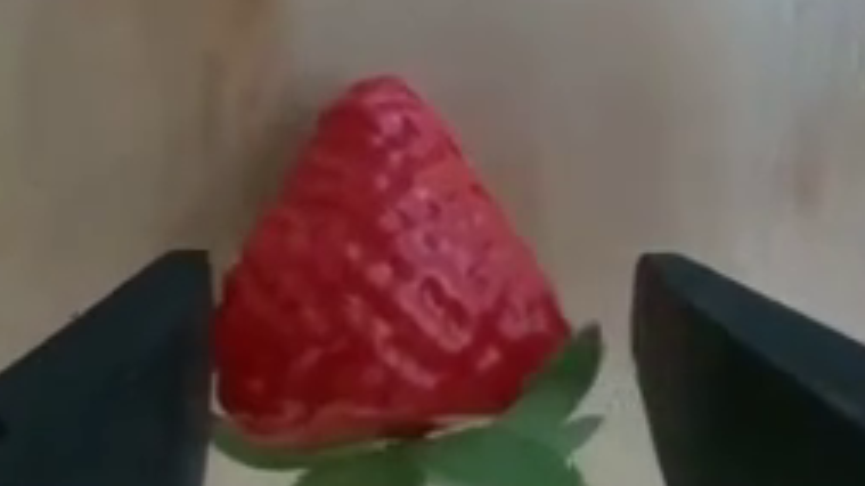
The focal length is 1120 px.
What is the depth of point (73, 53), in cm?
11.1
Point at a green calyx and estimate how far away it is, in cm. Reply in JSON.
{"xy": [500, 460], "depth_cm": 10.0}
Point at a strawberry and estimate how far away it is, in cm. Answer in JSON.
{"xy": [394, 330], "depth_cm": 9.3}
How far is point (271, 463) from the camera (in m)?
0.10
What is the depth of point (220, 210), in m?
0.12
